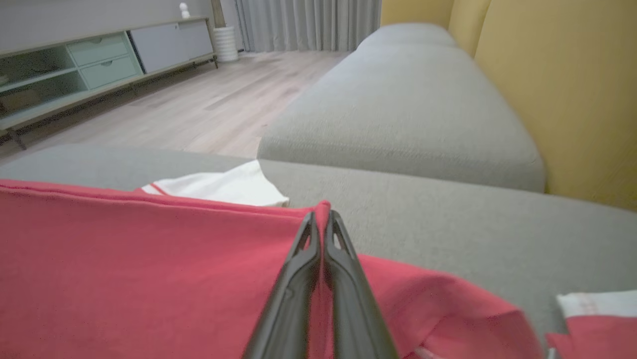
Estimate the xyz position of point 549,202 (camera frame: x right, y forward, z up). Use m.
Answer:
(0.264, 0.272, -0.003)

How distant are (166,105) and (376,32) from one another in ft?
5.345

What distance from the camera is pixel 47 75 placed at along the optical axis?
4.655ft

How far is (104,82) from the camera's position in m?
1.718

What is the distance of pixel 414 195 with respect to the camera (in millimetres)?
275

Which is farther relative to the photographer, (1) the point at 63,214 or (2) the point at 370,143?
(2) the point at 370,143

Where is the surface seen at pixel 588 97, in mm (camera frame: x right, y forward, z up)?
(421, 358, 158)

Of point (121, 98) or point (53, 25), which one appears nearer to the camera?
point (53, 25)

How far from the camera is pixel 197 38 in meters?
2.413

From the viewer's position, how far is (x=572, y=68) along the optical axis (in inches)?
16.01

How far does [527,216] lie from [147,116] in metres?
2.058

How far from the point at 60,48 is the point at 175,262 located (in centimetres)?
227.7

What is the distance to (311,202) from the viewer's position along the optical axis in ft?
0.858

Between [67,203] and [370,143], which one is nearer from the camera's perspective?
[67,203]

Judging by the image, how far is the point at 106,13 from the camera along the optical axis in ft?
6.177

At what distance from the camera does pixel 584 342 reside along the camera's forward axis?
5.14 inches

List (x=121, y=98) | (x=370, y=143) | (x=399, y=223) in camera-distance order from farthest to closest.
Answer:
(x=121, y=98), (x=370, y=143), (x=399, y=223)

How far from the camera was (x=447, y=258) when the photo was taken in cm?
19.9

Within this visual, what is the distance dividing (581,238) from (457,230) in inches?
4.56

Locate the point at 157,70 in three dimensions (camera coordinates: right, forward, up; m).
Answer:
(-1.386, 2.061, 1.103)

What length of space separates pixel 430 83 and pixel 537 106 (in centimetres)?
24.3

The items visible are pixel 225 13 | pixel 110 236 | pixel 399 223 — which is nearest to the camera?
pixel 110 236

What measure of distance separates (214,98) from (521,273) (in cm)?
209.1
